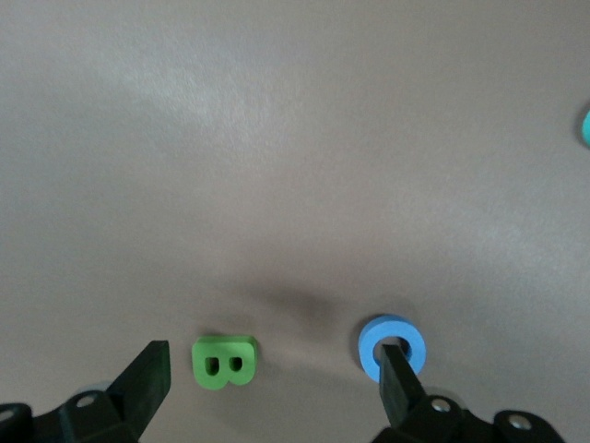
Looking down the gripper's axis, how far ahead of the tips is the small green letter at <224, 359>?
The small green letter at <224, 359>: 1 cm.
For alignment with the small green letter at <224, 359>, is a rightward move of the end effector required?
No.
